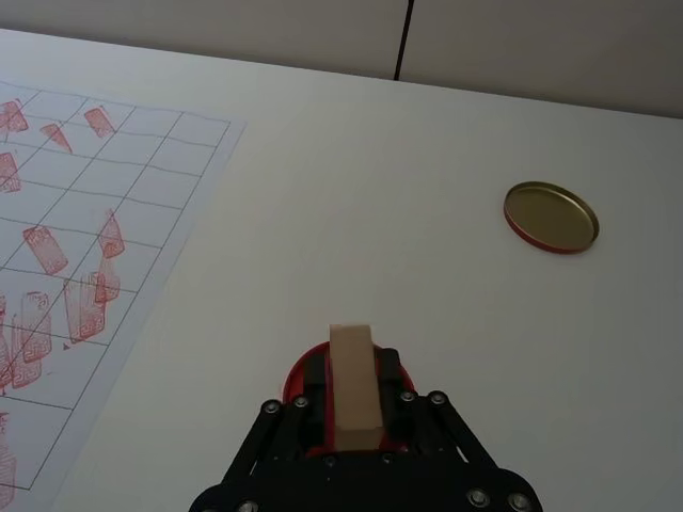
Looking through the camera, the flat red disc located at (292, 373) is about 21 centimetres away.
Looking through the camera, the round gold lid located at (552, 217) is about 30 centimetres away.
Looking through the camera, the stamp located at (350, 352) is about 17 centimetres away.
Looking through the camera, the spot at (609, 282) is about 28 centimetres away.
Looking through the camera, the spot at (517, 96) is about 40 centimetres away.
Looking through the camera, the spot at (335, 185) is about 30 centimetres away.
